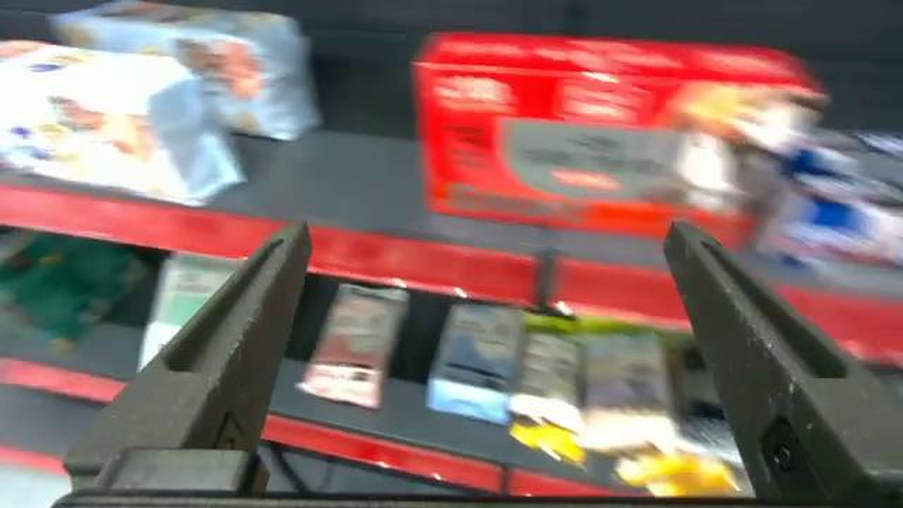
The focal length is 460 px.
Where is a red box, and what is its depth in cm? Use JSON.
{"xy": [600, 134], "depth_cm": 29.9}
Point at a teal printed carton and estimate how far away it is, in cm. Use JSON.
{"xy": [243, 48], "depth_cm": 40.3}
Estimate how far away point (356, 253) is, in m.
0.368
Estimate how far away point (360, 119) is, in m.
0.487
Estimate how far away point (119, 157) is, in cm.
37.7
